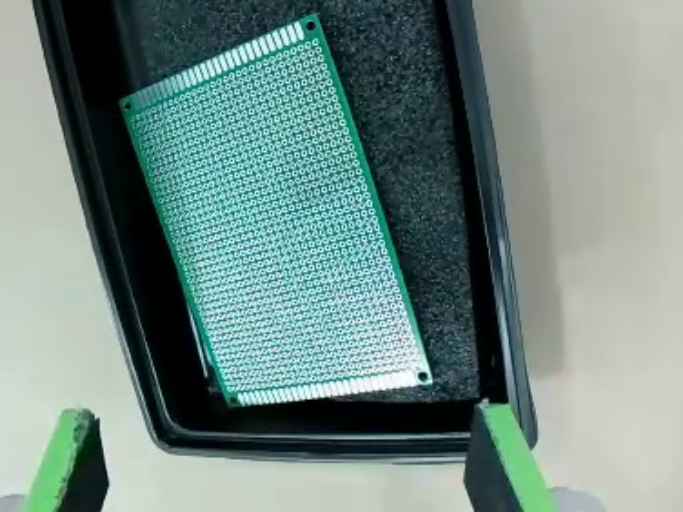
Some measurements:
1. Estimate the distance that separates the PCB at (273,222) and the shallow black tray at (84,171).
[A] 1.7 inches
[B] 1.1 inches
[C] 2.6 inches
[C] 2.6 inches
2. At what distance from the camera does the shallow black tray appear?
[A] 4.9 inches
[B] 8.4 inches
[B] 8.4 inches
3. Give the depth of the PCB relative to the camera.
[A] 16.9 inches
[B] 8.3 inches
[B] 8.3 inches
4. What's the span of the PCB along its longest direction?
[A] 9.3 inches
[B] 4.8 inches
[B] 4.8 inches
